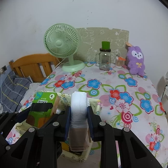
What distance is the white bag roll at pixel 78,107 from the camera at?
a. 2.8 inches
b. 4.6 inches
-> b
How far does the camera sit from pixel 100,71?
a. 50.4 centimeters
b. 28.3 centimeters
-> a
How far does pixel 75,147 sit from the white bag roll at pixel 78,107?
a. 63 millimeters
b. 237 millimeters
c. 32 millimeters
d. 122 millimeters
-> a
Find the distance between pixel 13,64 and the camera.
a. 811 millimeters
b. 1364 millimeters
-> a
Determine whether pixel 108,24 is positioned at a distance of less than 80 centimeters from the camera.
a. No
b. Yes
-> b
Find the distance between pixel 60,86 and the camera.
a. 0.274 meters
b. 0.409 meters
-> b
